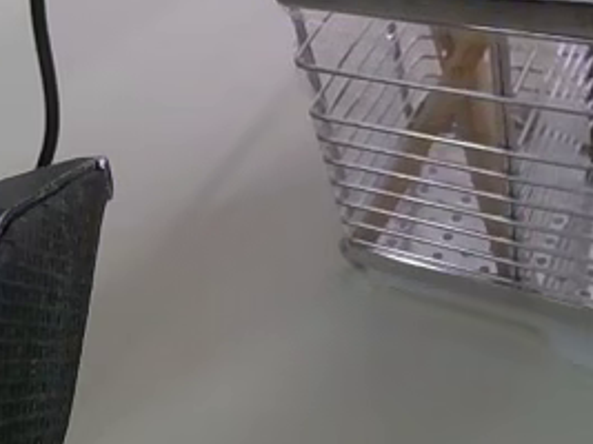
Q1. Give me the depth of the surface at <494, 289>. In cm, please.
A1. I'd estimate 30.5 centimetres.

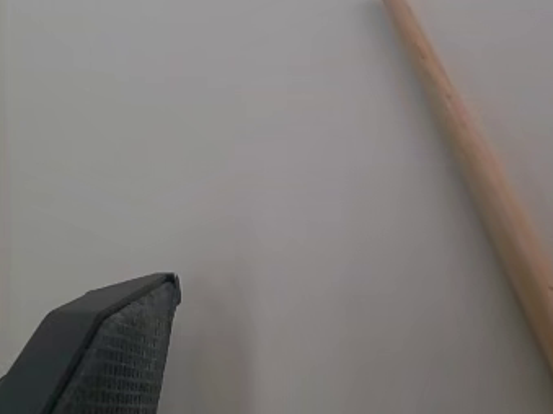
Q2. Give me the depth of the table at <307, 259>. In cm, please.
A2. I'd estimate 10.8 centimetres.

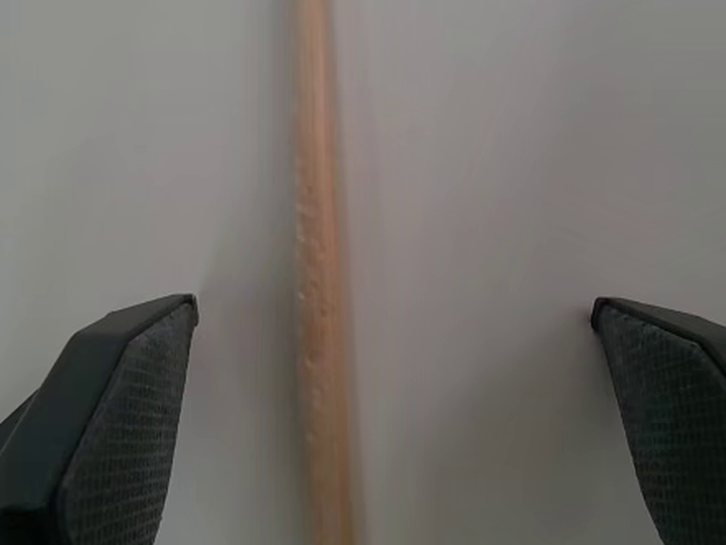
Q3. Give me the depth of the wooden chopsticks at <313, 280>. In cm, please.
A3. I'd estimate 10.1 centimetres.

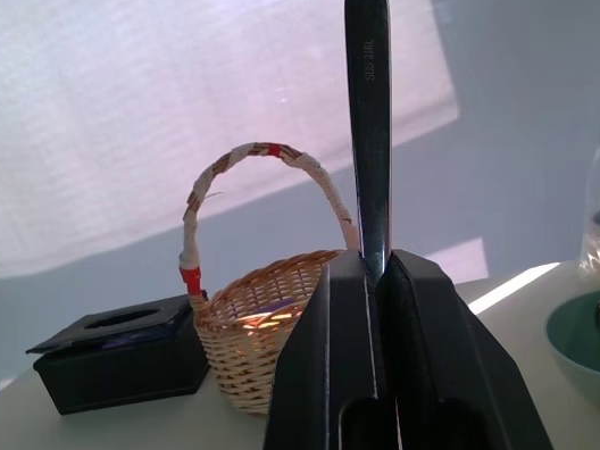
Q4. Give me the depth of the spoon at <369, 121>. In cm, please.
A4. I'd estimate 8.8 centimetres.

